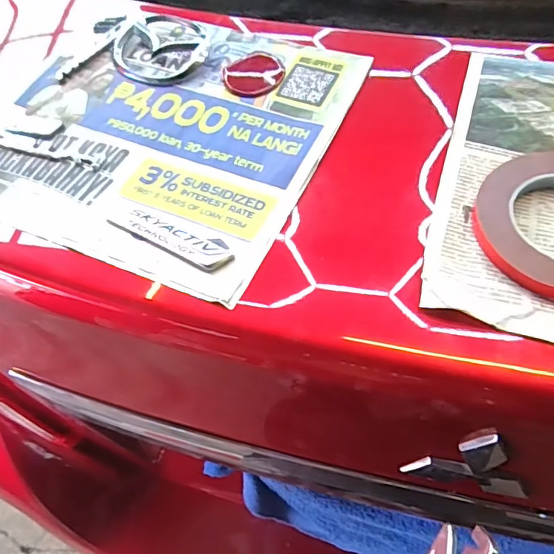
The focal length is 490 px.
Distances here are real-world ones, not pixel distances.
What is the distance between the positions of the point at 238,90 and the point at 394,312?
10.58 inches

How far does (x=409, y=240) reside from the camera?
34.9cm

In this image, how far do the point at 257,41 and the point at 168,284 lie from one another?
0.293 metres

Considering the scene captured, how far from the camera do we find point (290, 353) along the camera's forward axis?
31.2 cm

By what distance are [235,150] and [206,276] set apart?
132mm

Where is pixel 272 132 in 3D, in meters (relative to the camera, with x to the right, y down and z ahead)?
(-0.004, -0.125, 0.421)

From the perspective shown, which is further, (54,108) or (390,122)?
(54,108)

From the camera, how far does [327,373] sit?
311 mm

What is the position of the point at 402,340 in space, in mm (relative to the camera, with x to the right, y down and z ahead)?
(79, 40, 307)

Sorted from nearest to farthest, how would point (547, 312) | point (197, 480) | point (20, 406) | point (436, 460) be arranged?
1. point (547, 312)
2. point (436, 460)
3. point (20, 406)
4. point (197, 480)

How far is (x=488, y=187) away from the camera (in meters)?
0.357

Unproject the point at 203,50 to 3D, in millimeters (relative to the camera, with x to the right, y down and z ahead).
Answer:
(-74, -227, 486)

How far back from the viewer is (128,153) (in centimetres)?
42.5

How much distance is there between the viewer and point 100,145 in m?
0.437

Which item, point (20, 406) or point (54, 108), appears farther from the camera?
point (20, 406)

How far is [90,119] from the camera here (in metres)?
0.456

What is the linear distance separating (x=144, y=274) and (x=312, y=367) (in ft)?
0.450

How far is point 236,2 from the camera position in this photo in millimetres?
534

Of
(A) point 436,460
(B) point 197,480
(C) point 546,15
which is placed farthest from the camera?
(B) point 197,480

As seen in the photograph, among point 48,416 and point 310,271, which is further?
point 48,416

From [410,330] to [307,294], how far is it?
0.071 meters

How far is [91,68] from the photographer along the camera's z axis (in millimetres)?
495

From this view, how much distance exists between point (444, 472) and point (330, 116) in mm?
301
